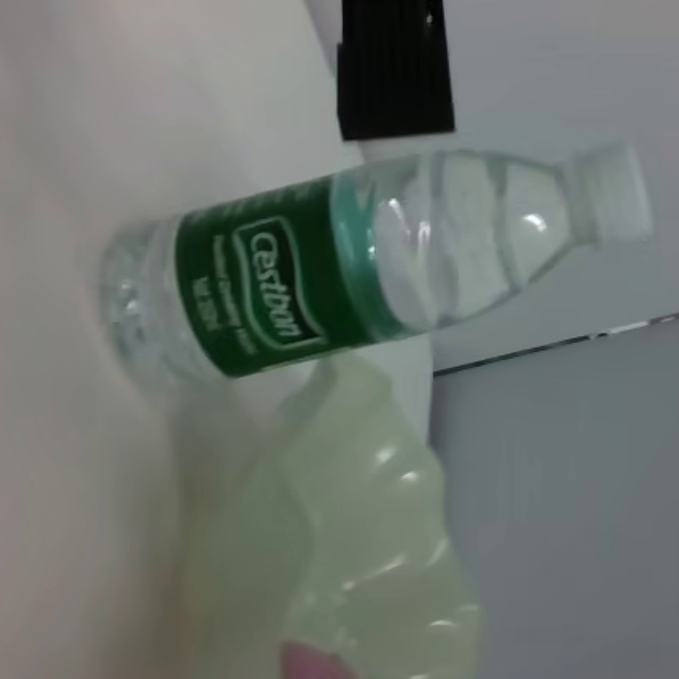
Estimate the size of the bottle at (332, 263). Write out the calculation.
True size: about 17.5 cm
Edge pixels: (106, 320), (645, 186)
Size in pixels = sqrt((645 - 106)^2 + (320 - 186)^2) = 555 px
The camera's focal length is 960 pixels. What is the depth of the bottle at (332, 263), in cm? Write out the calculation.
Distance = focal length * true size / size in pixels = 960 * 17.5 / 555 = 30.3 cm
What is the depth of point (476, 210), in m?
0.301
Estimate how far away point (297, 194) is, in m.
0.309
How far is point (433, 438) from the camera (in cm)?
76.2
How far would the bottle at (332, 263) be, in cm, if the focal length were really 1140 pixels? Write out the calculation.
Distance = focal length * true size / size in pixels = 1140 * 17.5 / 555 = 35.9 cm
